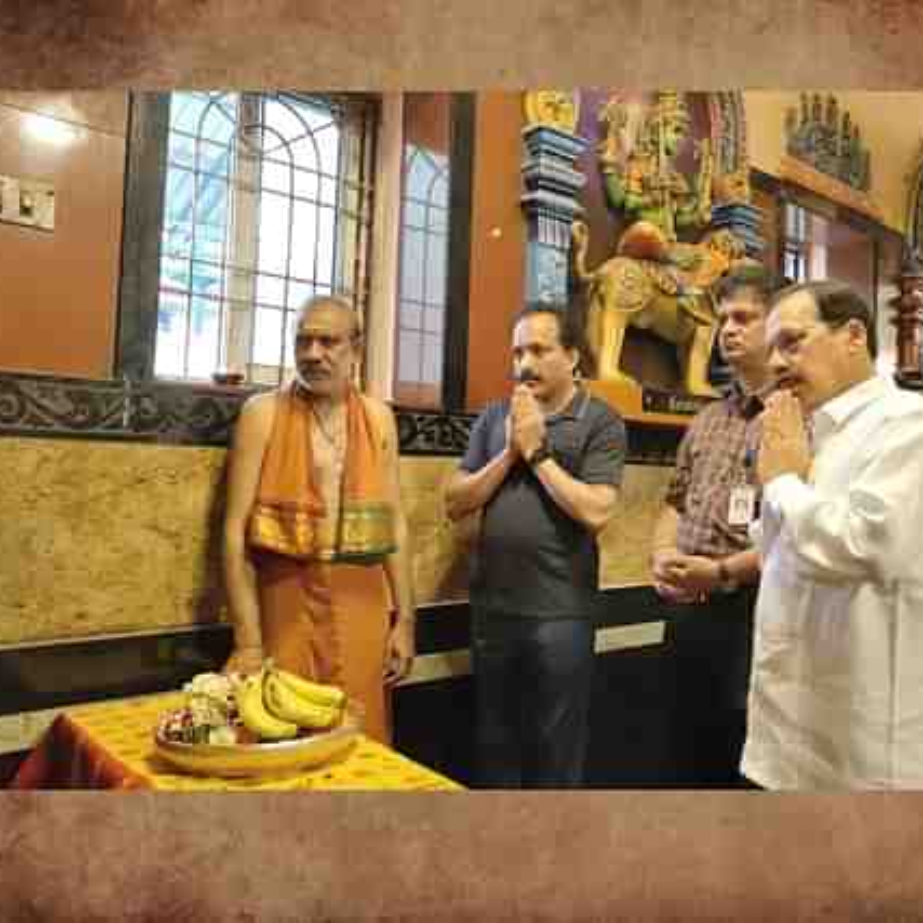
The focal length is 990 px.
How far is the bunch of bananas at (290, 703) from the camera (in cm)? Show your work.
Edge pixels: (235, 686), (341, 722)
Physical size ~ 20.5 cm
Size in the image = sqrt((341 - 235)**2 + (722 - 686)**2) = 112 px
Distance = focal length * physical size / size in the image = 990 * 20.5 / 112 = 181.2 cm
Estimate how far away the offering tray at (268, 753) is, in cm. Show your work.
Edge pixels: (153, 744), (350, 752)
Physical size ~ 35.5 cm
Size in the image = sqrt((350 - 153)**2 + (752 - 744)**2) = 197 px
Distance = focal length * physical size / size in the image = 990 * 35.5 / 197 = 178.4 cm
